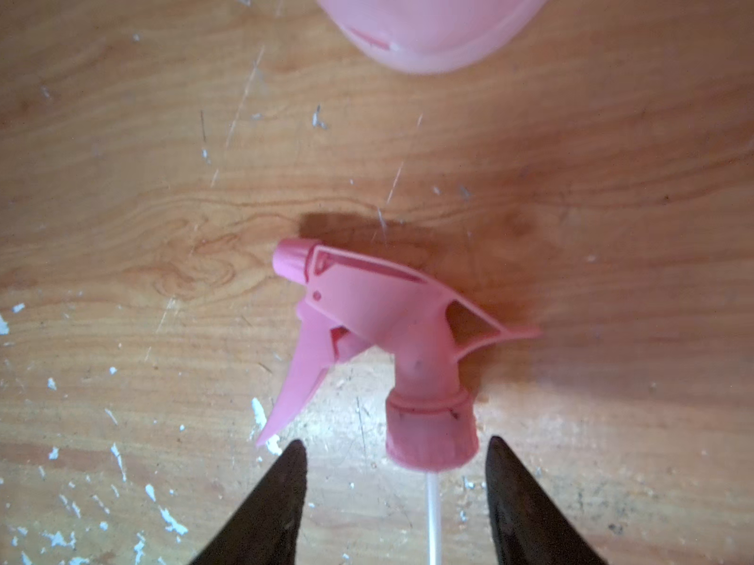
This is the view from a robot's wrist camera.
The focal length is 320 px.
Operator: How much should the claw move across and up or down to aim at the all-pink spray nozzle at <371, 301>?
Robot: left: 0.4in, up: 1.4in
Operator: Looking down the gripper's axis, how far ahead of the tips is the all-pink spray nozzle at <371, 301>?
Robot: 1.0in
